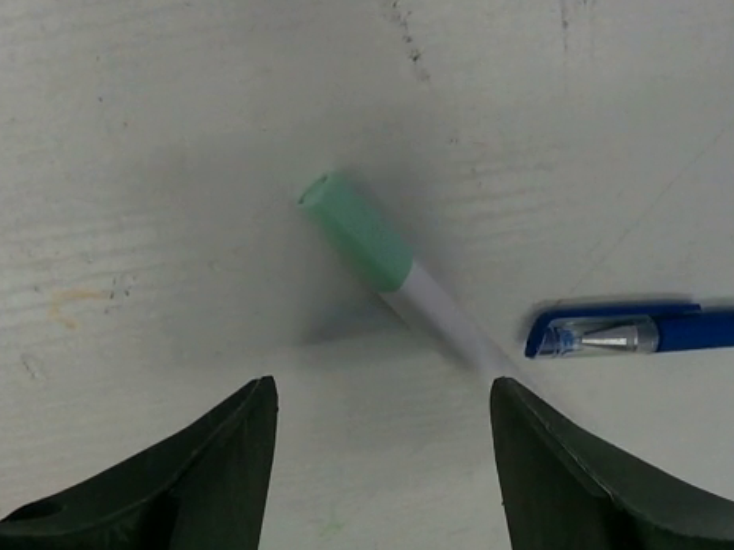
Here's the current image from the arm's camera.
### which one closer to camera, the point at [576, 56] or the point at [497, 340]?
The point at [576, 56]

### Out of the point at [261, 86] and the point at [650, 375], which one is the farther away?
The point at [650, 375]

### What's the range from the camera to the point at [195, 84]?
Approx. 13.6 cm

### What's the distance between the point at [81, 248] and the point at [261, 86]?
Approx. 5.8 cm

### Report the depth value at the point at [401, 18].
Approx. 13.4 cm

### What's the depth of the point at [81, 248] in this frame?
Approx. 15.0 cm

### Any idea how far the point at [576, 56] is from the point at [401, 18]?
Approx. 4.2 cm

